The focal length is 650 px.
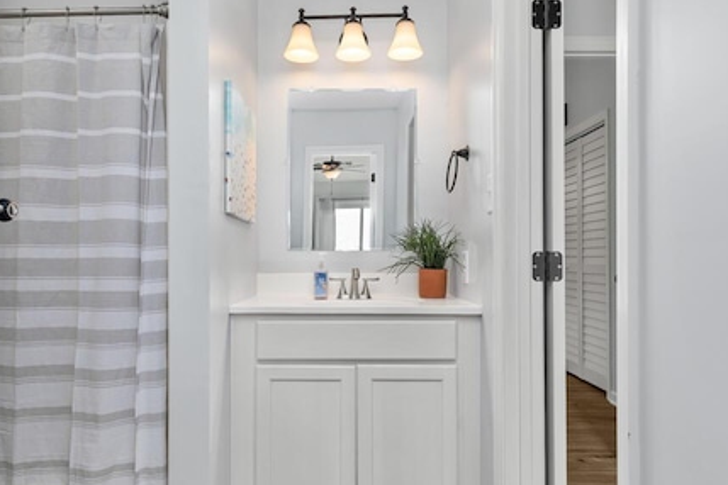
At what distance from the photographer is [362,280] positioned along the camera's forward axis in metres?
3.11

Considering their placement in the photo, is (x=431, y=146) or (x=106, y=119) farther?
(x=431, y=146)

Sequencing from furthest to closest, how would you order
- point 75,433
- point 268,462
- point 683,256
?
point 268,462
point 75,433
point 683,256

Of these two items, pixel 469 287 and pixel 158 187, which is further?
pixel 469 287

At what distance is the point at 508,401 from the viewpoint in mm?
2013

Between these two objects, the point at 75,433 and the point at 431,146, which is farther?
the point at 431,146

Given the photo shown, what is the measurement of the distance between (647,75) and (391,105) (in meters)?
2.22

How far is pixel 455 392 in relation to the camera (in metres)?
2.41

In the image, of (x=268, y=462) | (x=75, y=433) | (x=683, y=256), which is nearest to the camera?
(x=683, y=256)

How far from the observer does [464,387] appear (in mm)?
2403

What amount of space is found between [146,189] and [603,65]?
3718 millimetres

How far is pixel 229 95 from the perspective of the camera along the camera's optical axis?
2271 mm

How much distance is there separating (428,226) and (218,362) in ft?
4.18

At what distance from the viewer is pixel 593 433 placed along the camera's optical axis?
3803 millimetres

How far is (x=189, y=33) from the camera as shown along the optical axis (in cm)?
196

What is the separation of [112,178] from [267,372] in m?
0.88

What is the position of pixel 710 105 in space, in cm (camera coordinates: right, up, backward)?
(45, 18, -88)

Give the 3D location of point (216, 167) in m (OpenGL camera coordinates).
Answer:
(-0.48, 0.25, -2.10)

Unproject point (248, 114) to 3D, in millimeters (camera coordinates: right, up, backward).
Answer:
(-492, 544, -2745)

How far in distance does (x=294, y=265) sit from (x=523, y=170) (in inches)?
57.4

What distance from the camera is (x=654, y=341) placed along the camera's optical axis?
103cm

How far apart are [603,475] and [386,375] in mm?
1440

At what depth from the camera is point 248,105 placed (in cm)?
280
